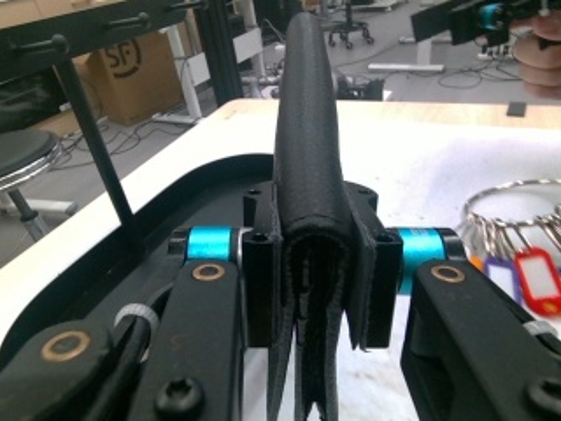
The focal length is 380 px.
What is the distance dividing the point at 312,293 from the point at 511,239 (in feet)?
0.80

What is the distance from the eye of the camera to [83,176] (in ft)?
6.41

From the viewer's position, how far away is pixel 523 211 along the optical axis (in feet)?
1.04

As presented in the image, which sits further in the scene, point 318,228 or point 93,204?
point 93,204

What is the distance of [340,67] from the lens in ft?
9.39

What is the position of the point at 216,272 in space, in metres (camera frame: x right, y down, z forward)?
(-0.012, 0.012, 0.074)

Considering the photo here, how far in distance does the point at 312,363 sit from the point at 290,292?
2.0 cm

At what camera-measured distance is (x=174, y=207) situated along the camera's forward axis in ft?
1.25

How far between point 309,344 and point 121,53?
249.3 centimetres

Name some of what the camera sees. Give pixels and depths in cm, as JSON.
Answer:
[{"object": "wallet", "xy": [309, 132], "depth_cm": 10.8}, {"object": "tray", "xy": [163, 211], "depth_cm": 37.0}]

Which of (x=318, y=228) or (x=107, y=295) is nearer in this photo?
(x=318, y=228)

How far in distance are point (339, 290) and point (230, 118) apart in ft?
1.78

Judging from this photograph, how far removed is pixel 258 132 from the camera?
52.9 cm

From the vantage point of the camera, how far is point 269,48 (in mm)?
3273

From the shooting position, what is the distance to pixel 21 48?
0.696 feet

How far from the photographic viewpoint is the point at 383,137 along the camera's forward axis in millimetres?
459

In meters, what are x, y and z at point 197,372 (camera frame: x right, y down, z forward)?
(-0.011, 0.022, 0.051)

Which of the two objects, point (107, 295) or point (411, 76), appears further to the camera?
point (411, 76)
